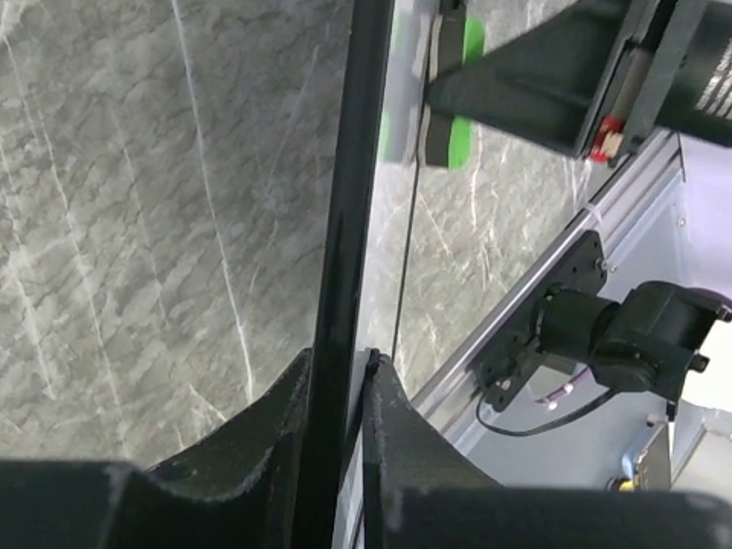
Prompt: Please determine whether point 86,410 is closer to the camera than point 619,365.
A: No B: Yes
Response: B

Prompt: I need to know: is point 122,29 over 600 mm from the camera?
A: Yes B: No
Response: B

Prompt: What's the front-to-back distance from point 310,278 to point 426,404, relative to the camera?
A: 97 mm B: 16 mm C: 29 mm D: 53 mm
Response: A

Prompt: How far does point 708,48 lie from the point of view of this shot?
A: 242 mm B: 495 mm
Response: A

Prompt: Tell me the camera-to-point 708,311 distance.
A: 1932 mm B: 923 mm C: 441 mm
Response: C

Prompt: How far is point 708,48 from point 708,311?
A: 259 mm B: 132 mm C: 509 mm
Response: A

